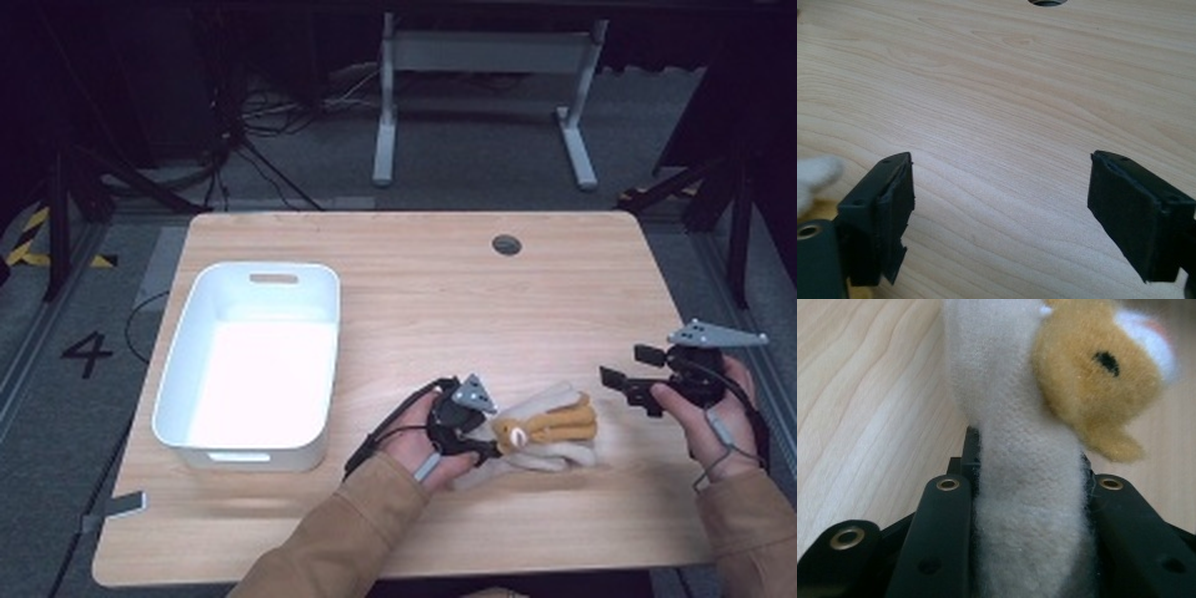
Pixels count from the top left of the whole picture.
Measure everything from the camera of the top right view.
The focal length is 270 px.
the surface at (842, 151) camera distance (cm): 20.6
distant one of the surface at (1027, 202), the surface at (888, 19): surface at (888, 19)
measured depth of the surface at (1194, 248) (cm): 6.8
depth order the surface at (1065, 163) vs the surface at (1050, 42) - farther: surface at (1050, 42)
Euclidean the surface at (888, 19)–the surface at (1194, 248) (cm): 36.3
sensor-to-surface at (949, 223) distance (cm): 17.0
